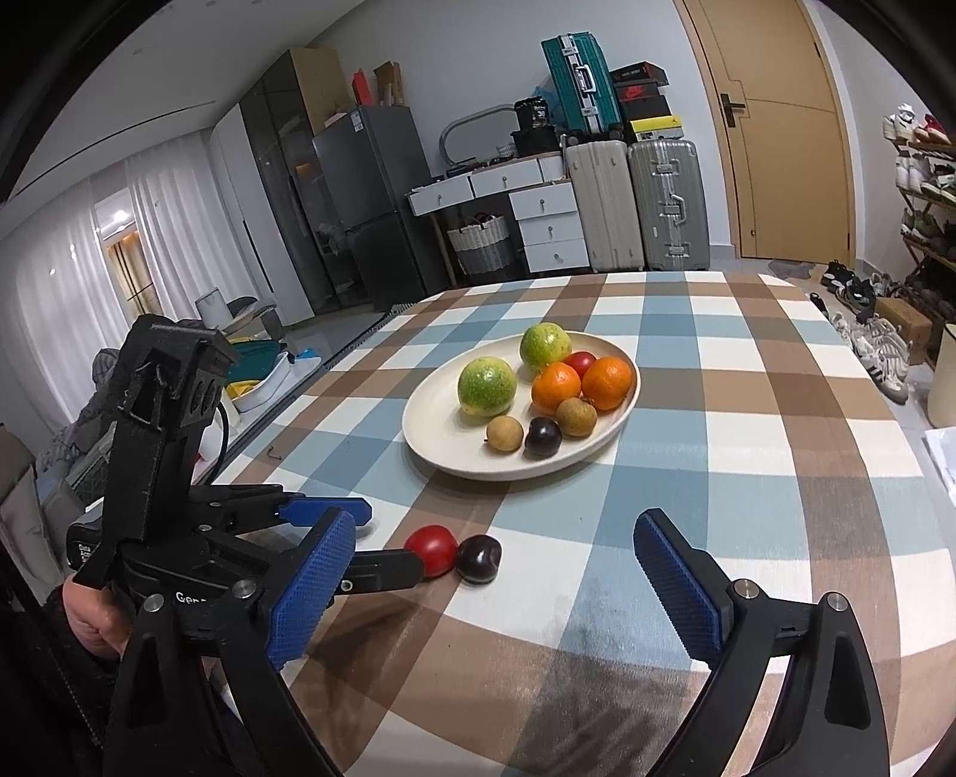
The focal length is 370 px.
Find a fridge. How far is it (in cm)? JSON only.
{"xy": [370, 155], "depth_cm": 176.6}
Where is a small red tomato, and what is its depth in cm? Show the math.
Location: (433, 543)
Endpoints: (419, 528), (449, 570)
Apparent size = sqrt((449 - 419)**2 + (570 - 528)**2) = 52 px
Actual size ~ 2.9 cm
Distance = focal length * actual size / apparent size = 370 * 2.9 / 52 = 20.6 cm
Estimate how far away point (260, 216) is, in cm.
250.2
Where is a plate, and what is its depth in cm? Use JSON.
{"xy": [440, 433], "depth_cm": 30.9}
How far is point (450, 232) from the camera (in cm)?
206.7
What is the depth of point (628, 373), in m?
0.264
